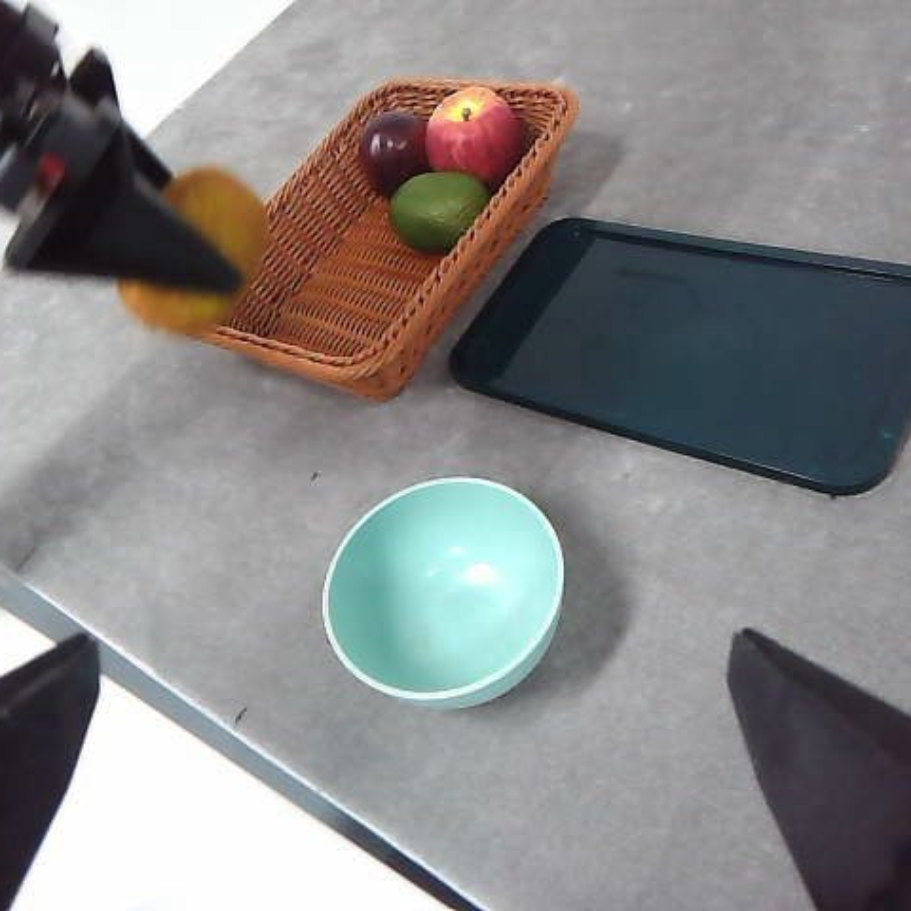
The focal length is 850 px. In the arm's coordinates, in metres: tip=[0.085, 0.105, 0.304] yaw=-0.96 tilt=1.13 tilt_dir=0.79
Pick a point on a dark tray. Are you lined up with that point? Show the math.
Dark tray: at (706, 348)
Where the gripper would land, going straight down: below the picture
Error right in the picture ≈ 0.087 m
Error up in the picture ≈ 0.327 m
Picture right, in the arm's axes = (cos(yaw), sin(yaw)) = (cos(-0.96), sin(-0.96)) = (0.574, -0.819)
Picture up, in the arm's axes = (-sin(yaw), cos(yaw)) = (0.819, 0.574)
Move = error right × picture right + error up × picture up = 0.087 × (0.574, -0.819) + 0.327 × (0.819, 0.574) = (0.318, 0.116) m
Goal = tip + move = (0.085, 0.105) + (0.318, 0.116) = (0.403, 0.221) m
Distance to move = √(0.318² + 0.116²) = 0.338 m
Lined up (within 0.02 m)? 0.338 ≥ 0.02, so no
